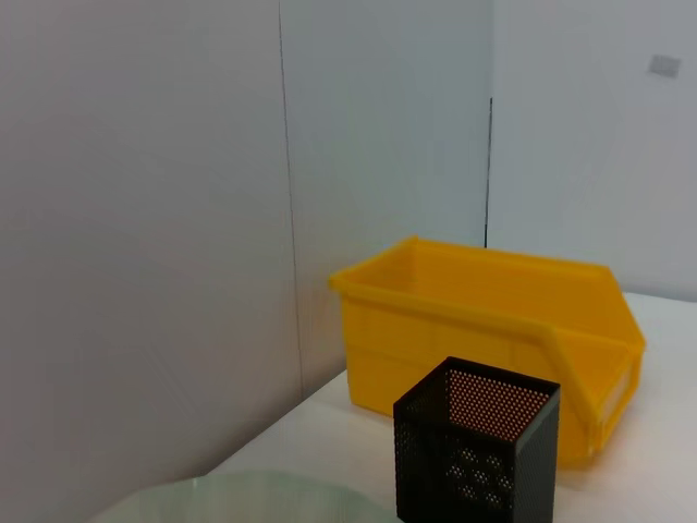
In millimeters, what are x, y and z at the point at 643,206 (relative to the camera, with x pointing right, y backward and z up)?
(355, -787, 68)

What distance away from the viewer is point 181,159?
45.5cm

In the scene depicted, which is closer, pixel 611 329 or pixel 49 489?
pixel 49 489

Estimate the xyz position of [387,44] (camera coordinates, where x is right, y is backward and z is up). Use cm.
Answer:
(4.4, -64.0, 21.1)

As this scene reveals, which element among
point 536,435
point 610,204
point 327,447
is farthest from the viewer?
point 610,204

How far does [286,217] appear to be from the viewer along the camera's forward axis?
0.555 metres

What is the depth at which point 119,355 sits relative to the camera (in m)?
0.438

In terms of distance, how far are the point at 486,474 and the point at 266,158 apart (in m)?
0.296

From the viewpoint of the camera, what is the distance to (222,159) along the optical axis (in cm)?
48.7

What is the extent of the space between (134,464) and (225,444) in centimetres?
8.8

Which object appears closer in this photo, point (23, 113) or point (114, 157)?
point (23, 113)

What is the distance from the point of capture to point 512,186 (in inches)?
33.90

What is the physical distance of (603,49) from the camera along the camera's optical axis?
0.764m

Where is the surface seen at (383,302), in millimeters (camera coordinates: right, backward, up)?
(33, -509, -29)

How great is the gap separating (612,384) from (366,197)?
0.283 metres

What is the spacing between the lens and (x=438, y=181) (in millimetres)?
765

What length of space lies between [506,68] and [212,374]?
0.544m

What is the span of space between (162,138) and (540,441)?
299 mm

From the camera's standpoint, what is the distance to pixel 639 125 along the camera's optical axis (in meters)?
0.766

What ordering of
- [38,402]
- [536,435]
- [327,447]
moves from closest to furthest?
[536,435] < [38,402] < [327,447]

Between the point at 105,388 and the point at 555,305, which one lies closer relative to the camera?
the point at 105,388

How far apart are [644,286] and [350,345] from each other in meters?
0.444

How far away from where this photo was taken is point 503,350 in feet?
1.526
